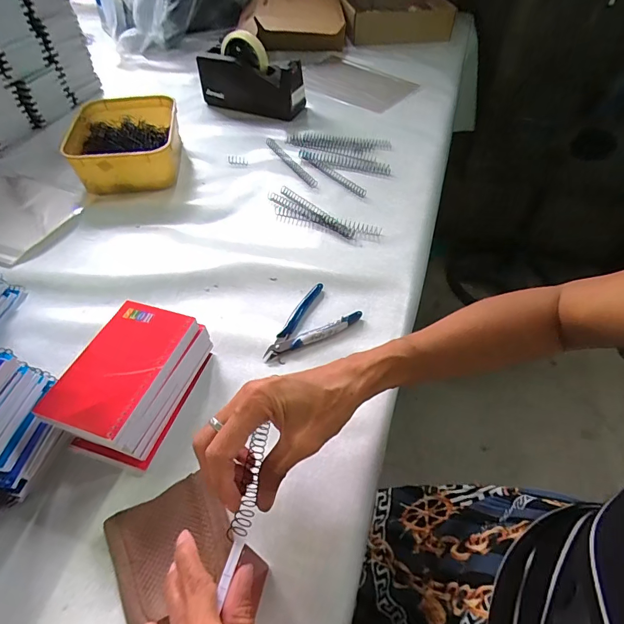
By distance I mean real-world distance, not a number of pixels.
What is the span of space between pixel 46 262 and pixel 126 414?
0.34 meters

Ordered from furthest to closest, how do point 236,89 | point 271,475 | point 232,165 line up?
point 236,89
point 232,165
point 271,475

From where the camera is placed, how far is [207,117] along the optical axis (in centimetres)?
85.0

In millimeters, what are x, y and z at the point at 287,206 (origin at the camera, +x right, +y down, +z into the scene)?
(-37, -161, 607)

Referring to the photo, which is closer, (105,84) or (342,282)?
(342,282)

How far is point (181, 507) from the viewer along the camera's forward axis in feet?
1.06

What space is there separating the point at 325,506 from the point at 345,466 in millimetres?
37

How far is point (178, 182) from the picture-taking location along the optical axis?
0.66 meters

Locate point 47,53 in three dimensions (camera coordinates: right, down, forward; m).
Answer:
(-0.527, -0.514, 0.791)

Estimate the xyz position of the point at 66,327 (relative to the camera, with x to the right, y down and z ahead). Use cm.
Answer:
(-28.6, 1.8, 46.3)

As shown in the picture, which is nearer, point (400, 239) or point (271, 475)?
point (271, 475)

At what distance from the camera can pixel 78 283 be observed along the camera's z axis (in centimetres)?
50.9

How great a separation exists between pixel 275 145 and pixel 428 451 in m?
0.99

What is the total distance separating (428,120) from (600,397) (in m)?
1.03

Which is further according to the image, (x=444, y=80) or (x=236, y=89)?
(x=444, y=80)

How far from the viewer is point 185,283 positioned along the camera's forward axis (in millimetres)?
503

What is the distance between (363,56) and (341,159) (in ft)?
1.75

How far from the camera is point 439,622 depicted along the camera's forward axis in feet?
1.32

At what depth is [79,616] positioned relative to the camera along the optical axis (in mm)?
287

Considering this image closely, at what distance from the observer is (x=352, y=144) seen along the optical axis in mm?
735

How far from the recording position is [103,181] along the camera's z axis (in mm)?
628

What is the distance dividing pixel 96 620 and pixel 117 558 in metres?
0.04

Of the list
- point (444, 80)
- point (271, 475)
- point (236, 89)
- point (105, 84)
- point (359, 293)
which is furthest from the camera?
point (105, 84)
